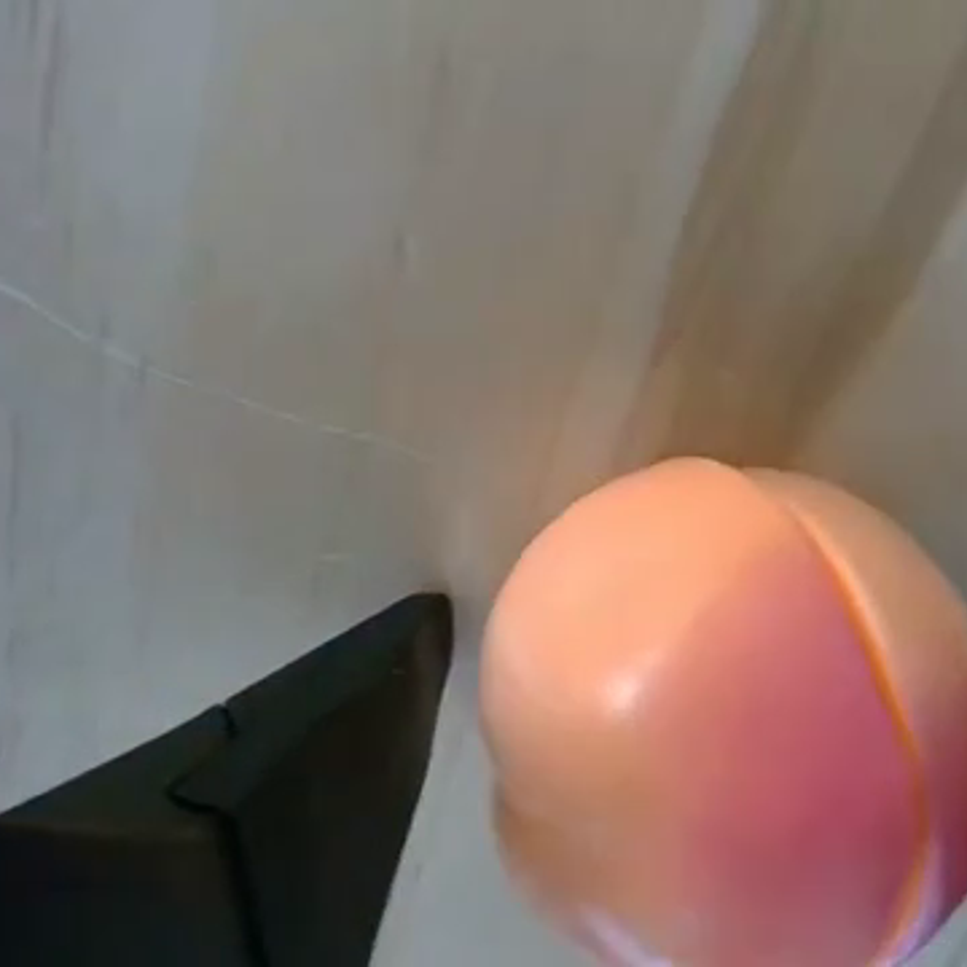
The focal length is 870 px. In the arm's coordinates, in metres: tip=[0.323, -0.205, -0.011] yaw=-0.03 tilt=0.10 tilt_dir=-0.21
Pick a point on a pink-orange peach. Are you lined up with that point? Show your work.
Pink-orange peach: pixel (742, 713)
Spot straight below the gripper: (694, 642)
Error right in the picture ≈ -0.003 m
Error up in the picture ≈ 0.013 m, after correcting for the viewing angle (in raw pixels, the point is below the landing spot)
Picture right, in the arm's axes = (cos(yaw), sin(yaw)) = (cos(-0.03), sin(-0.03)) = (1.000, -0.030)
Picture up, in the arm's axes = (-sin(yaw), cos(yaw)) = (0.030, 1.000)
Move = error right · picture right + error up · picture up = -0.003 · (1.000, -0.030) + 0.013 · (0.030, 1.000) = (-0.003, 0.013) m
Goal = tip + move = (0.323, -0.205) + (-0.003, 0.013) = (0.320, -0.192) m
Length of the move = √((-0.003)² + 0.013²) = 0.013 m
Lined up (within 0.02 m)? 0.013 < 0.02, so yes
